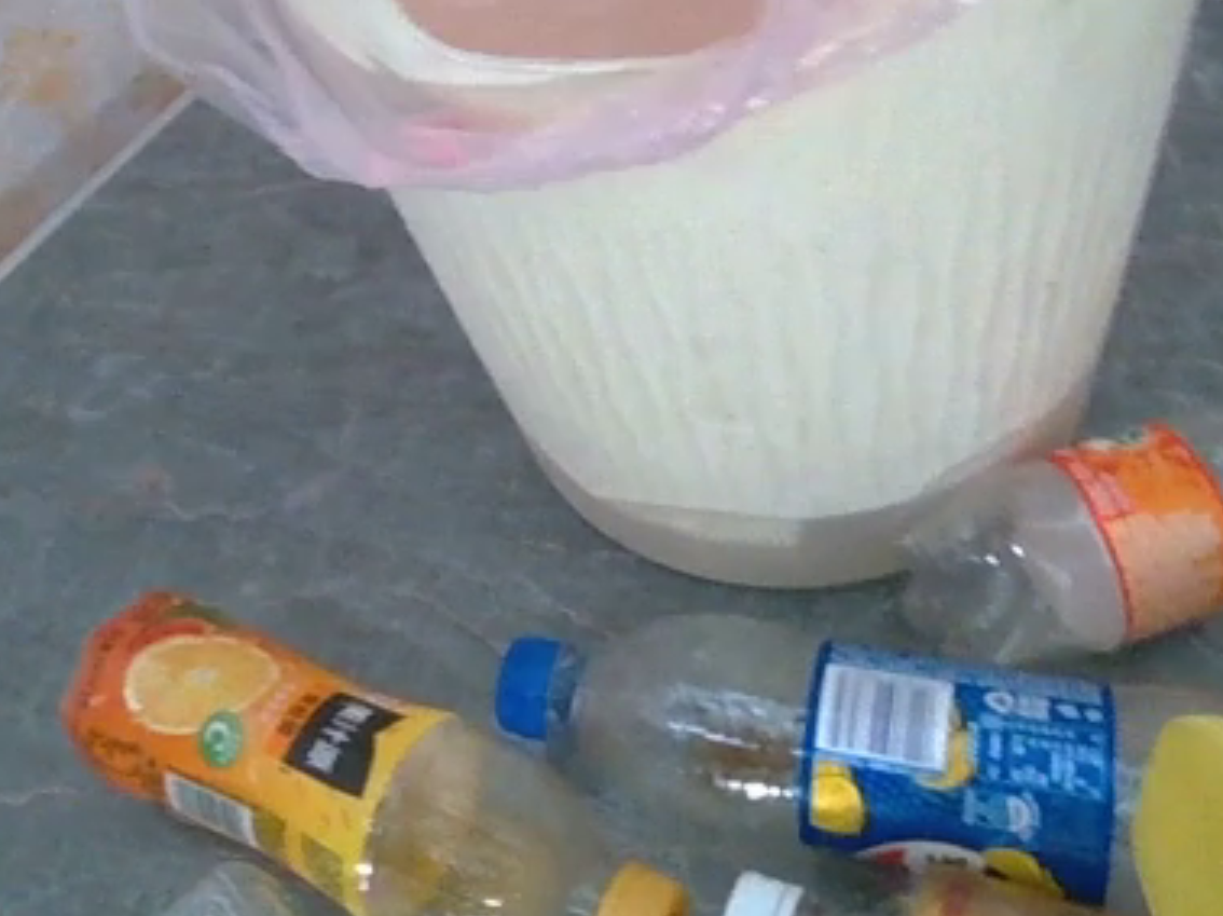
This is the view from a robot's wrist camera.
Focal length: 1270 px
> Check whether the width of the white label at x=878, y=720 is under 3.1 in. Yes or no?
yes
> If I'm looking through this camera, how far away is the white label at x=878, y=720 in inches? Tell me briefly.
Roughly 13.2 in.
